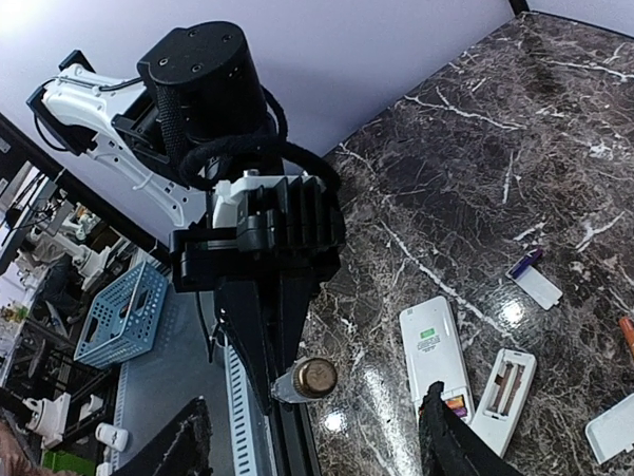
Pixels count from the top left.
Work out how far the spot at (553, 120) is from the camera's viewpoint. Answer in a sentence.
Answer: The camera sees the spot at (553, 120) at a depth of 39.7 centimetres.
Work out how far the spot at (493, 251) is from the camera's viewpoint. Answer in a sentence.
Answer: The camera sees the spot at (493, 251) at a depth of 36.2 centimetres.
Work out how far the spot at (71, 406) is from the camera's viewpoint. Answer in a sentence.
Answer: The camera sees the spot at (71, 406) at a depth of 76.3 centimetres.
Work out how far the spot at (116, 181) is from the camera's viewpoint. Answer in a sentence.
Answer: The camera sees the spot at (116, 181) at a depth of 69.3 centimetres.
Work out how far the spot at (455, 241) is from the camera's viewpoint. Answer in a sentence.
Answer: The camera sees the spot at (455, 241) at a depth of 40.3 centimetres.
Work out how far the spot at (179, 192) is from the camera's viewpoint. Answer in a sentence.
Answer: The camera sees the spot at (179, 192) at a depth of 47.8 centimetres.
